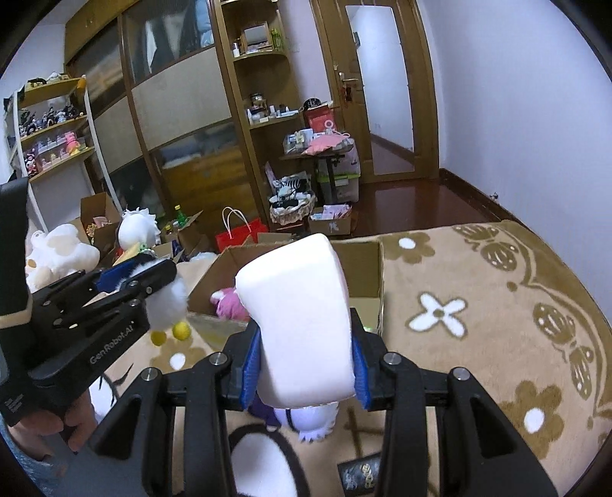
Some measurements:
> Next, the distance between pixel (295, 68) and the pink roll cushion located at (302, 329). Answer in feet. Digits only.
6.3
> Could you estimate how far pixel (295, 68) is from the camera (feet)? Digits only.
4.5
> Using depth, how far is pixel (277, 240) from pixel (334, 168) (feet)? Digits only.
2.5
> Hey, which is nearer the camera, the pink roll cushion located at (302, 329) or pixel (345, 233)?
pink roll cushion located at (302, 329)
> How far back from the lens is pixel (202, 392) (feet)? Digits only.
0.2
> Can you tell how far pixel (277, 240) is from the camera (feet)? Digits only.
3.1
